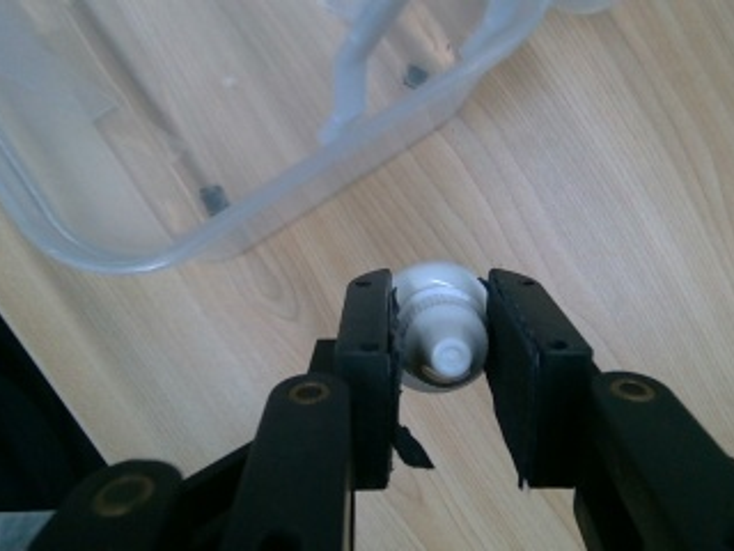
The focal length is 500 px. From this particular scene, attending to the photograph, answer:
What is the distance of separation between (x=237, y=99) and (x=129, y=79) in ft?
0.173

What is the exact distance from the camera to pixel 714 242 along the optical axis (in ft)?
0.855

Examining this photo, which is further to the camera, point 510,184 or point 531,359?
point 510,184

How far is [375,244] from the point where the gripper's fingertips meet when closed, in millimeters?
147

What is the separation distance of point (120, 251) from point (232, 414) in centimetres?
9.8

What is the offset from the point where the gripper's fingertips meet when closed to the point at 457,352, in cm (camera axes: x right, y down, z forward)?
(0.0, 0.5, -2.3)

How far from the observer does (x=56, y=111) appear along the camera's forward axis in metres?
0.251

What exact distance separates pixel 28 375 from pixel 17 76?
0.533 ft

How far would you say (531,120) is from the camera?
257 mm

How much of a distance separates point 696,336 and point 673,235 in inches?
2.25

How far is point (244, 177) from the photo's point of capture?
9.93 inches

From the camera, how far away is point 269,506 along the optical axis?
53 mm

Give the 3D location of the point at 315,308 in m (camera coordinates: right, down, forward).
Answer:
(-0.026, 0.017, 0.256)

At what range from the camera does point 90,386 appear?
25.4 cm

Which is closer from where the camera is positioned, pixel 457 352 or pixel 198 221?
pixel 457 352

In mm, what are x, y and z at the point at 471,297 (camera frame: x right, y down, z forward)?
(22, 5, 104)

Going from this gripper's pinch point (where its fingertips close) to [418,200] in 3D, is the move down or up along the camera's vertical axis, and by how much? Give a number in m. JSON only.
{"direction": "up", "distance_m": 0.047}

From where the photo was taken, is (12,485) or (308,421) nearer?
(308,421)

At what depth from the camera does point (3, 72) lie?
0.821 ft

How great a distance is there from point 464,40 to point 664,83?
11.1cm

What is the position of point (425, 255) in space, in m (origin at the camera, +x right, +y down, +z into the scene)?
(0.031, -0.010, 0.257)

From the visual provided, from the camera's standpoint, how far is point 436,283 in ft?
0.347

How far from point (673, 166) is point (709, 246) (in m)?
0.049

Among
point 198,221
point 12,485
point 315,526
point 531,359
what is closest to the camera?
point 315,526

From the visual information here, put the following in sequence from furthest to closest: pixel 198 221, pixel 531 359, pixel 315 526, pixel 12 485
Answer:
1. pixel 12 485
2. pixel 198 221
3. pixel 531 359
4. pixel 315 526

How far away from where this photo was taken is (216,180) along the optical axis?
252 millimetres

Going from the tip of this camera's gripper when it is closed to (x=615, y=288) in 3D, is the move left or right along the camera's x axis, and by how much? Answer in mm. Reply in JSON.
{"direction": "right", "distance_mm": 118}
